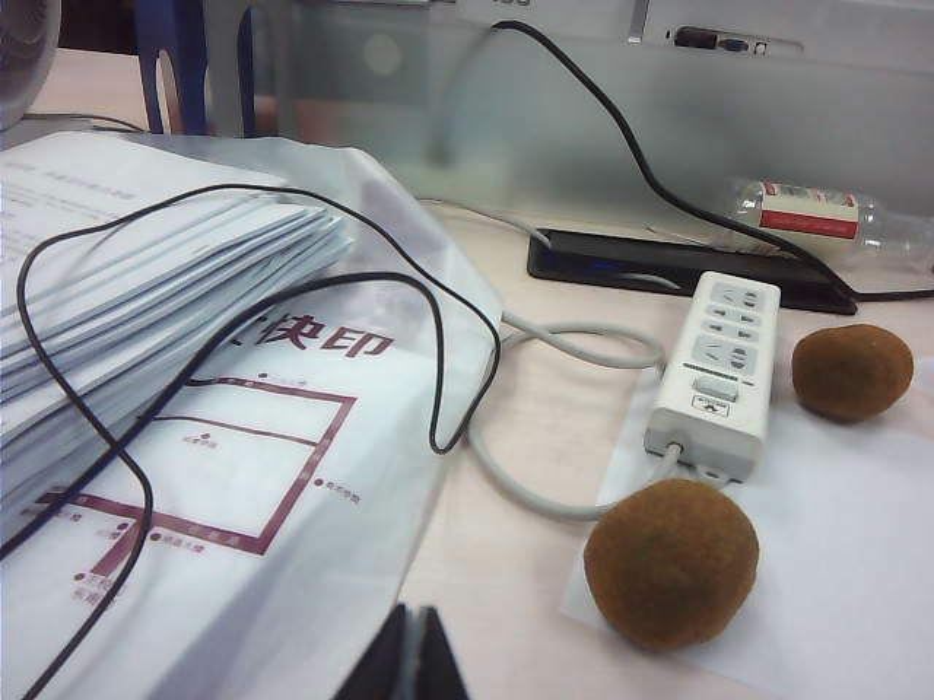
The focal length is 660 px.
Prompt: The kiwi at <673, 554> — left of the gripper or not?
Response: No.

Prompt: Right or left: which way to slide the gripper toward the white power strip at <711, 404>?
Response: The white power strip at <711, 404>? right.

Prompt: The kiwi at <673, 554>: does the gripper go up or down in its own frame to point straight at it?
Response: In the tool frame, pointing straight at the kiwi at <673, 554> requires the gripper to move down.

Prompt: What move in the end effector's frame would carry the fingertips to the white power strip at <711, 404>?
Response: Go 0.127 meters to the right, 0.111 meters down and 0.224 meters forward.

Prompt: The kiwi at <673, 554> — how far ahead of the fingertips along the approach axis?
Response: Close to 0.111 meters.

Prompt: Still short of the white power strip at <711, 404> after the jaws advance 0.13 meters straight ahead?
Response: Yes.

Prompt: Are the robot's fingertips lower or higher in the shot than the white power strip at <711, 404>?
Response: In the shot, the robot's fingertips appear lower than the white power strip at <711, 404>.

